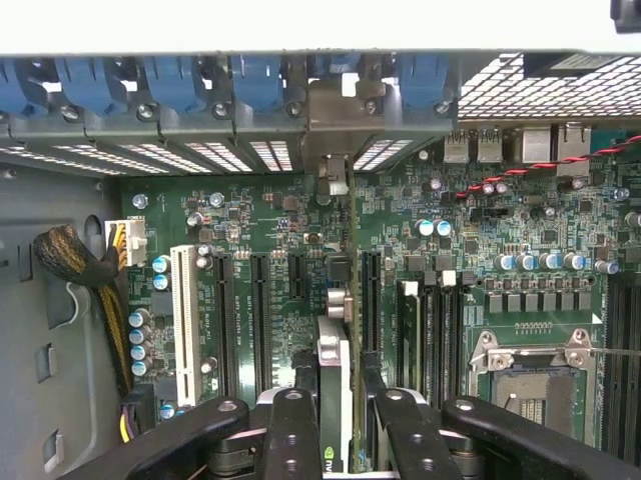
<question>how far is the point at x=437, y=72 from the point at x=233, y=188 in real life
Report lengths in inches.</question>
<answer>About 5.6 inches</answer>
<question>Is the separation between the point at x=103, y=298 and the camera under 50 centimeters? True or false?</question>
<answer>True</answer>
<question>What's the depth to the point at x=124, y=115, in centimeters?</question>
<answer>About 10.5 centimeters</answer>
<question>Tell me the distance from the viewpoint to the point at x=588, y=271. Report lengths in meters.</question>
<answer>About 0.225 meters</answer>
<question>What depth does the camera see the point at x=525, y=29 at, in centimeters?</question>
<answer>About 6.8 centimeters</answer>
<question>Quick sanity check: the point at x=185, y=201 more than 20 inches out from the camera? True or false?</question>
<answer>False</answer>
